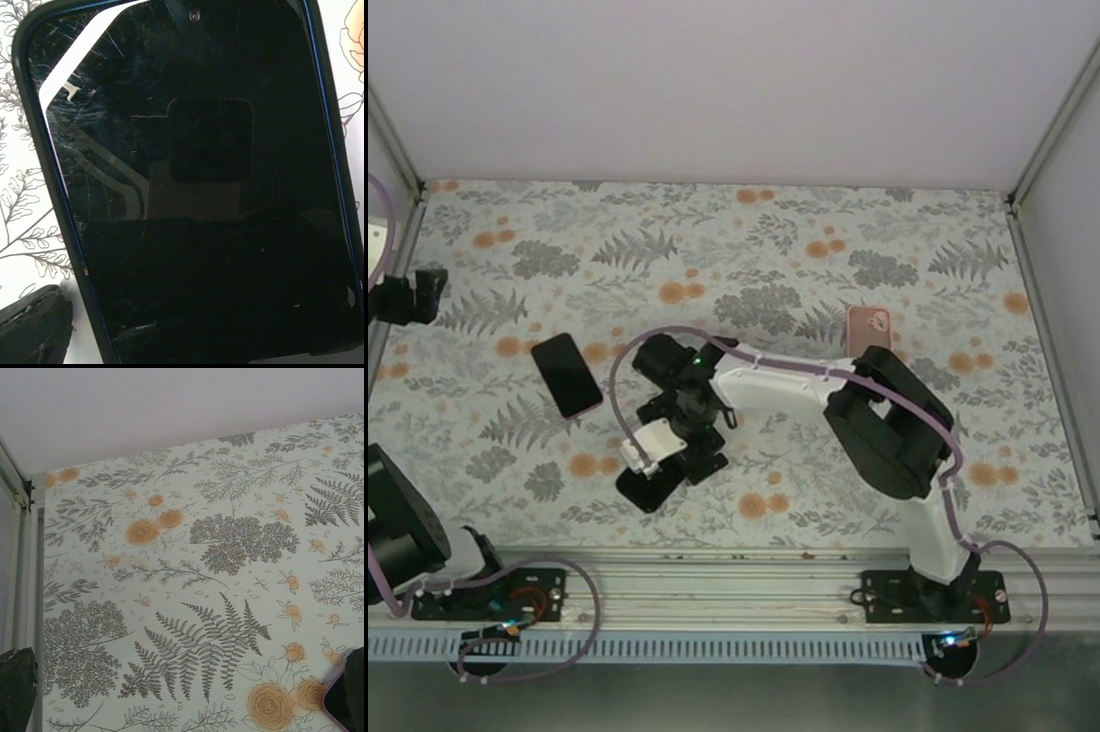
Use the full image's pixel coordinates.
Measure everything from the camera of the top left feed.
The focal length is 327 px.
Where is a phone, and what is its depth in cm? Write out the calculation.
Pixel: (200, 190)
Endpoints: (52, 202), (344, 150)
Apparent size = √((344 - 52)² + (202 - 150)²) = 297 px
Real size ≈ 8.6 cm
Distance = focal length · real size / apparent size = 327 · 8.6 / 297 = 9.5 cm
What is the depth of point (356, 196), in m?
0.10
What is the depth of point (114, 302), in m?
0.10
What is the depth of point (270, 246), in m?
0.10
